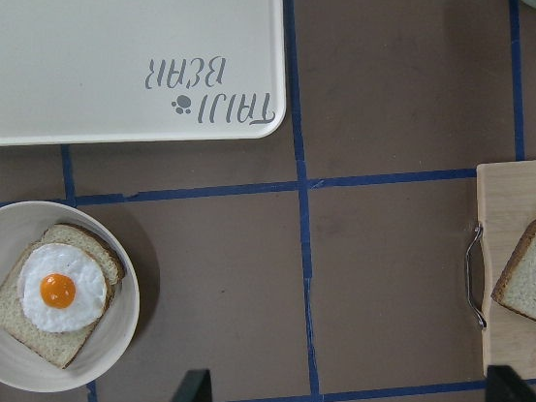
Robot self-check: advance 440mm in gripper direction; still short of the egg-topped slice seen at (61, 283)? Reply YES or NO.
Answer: NO.
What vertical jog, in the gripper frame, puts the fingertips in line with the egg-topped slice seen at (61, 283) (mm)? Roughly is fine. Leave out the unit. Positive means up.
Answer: -43
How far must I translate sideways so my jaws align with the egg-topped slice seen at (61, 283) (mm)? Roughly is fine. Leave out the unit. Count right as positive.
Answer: -264
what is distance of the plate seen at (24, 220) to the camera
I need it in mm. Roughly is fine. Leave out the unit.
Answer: 461
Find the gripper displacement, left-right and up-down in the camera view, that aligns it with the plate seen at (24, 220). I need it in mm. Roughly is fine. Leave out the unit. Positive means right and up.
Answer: (-308, +19)
